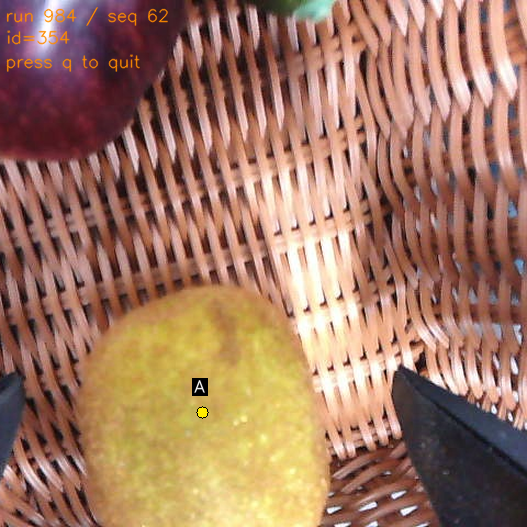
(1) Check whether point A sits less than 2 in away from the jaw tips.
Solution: yep
